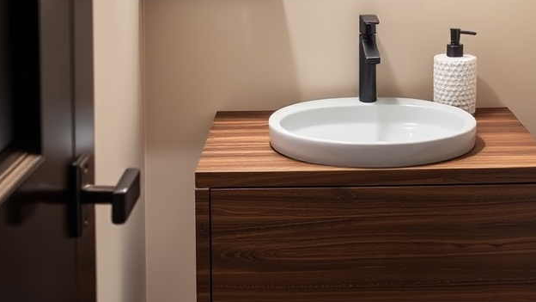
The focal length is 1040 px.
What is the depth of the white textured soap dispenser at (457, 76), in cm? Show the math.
Edges: (454, 28), (454, 107)
Actual size ≈ 17.1 cm
Size in pixels = 107 − 28 = 79 px
Depth = focal length × actual size ÷ size in pixels = 1040 × 17.1 ÷ 79 = 225.1 cm
